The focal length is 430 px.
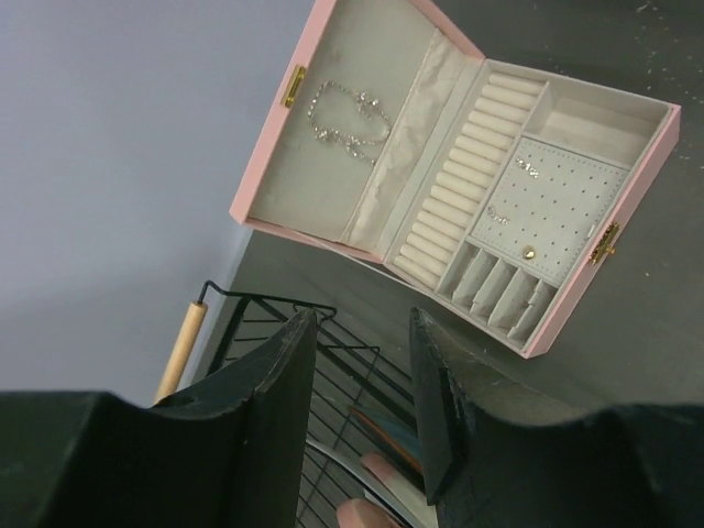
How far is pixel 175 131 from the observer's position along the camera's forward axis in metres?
0.575

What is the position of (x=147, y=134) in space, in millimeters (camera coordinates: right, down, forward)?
(-271, -168, 552)

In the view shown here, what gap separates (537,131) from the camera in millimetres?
406

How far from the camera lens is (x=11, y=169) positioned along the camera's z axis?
18.41 inches

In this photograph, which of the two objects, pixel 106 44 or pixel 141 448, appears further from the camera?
pixel 106 44

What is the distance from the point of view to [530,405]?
66mm

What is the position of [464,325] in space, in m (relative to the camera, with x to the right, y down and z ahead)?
(0.120, 0.067, 0.480)

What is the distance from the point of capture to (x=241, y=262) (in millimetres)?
715

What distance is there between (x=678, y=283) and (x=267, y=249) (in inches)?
20.68

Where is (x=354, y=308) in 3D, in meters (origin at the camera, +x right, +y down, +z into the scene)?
(-0.004, 0.058, 0.571)

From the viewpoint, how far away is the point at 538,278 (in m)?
0.381

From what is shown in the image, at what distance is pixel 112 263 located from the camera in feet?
1.956

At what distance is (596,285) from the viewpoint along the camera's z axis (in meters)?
0.408

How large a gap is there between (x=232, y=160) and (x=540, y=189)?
45.9cm

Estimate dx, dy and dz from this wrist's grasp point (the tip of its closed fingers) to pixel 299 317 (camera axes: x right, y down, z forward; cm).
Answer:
(-1.9, -0.3, -1.7)

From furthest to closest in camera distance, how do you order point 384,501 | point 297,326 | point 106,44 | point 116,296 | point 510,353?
point 116,296, point 106,44, point 510,353, point 384,501, point 297,326

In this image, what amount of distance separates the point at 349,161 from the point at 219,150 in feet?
1.032

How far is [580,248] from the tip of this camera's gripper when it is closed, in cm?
27.1

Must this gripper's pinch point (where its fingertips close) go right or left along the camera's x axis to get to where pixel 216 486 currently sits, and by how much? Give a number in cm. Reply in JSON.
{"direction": "left", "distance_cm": 2.0}

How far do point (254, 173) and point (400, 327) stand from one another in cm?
27.4

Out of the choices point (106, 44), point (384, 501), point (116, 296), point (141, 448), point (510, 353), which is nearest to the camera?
point (141, 448)

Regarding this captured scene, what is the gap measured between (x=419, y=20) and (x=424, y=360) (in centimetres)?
36.3

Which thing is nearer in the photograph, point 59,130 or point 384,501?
point 384,501

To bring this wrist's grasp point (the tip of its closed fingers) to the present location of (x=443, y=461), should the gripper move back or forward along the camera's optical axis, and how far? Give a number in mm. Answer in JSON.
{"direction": "back", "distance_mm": 70}

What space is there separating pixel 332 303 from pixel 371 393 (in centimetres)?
13.4

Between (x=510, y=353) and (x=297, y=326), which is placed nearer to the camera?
(x=297, y=326)

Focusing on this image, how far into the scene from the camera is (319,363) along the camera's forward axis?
23.19 inches
